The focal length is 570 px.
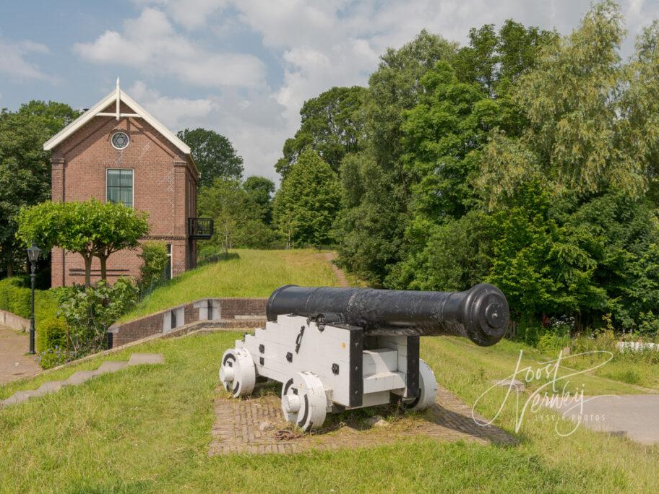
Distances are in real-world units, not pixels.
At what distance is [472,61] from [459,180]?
6.62 m

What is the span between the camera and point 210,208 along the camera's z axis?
4714 cm

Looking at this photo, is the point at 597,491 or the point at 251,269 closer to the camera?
the point at 597,491

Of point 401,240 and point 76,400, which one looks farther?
point 401,240

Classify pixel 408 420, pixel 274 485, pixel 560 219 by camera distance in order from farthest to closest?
pixel 560 219 > pixel 408 420 > pixel 274 485

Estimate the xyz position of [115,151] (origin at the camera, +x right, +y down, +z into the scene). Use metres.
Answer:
(-9.31, -4.16, 24.85)

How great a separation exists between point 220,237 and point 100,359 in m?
28.5

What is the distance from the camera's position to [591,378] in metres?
14.6

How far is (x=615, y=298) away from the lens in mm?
19785

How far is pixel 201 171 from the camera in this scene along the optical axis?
255 feet

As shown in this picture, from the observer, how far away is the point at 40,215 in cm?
1965

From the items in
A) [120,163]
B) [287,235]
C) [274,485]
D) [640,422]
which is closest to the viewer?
[274,485]

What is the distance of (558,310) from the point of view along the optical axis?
20.2 meters

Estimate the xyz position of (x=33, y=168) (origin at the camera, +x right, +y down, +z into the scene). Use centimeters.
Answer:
(-1524, -404, 2942)

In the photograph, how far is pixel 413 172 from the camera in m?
26.9

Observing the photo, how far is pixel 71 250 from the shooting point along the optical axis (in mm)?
20070

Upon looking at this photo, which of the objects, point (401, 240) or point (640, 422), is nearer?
point (640, 422)

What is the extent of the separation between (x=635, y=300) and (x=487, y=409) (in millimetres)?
13856

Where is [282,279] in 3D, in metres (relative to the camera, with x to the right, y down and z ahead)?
(-1.76, 1.22, 21.31)

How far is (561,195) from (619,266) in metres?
3.05

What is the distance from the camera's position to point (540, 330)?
20.5 meters

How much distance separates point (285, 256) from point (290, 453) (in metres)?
24.2

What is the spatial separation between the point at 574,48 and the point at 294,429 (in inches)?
756
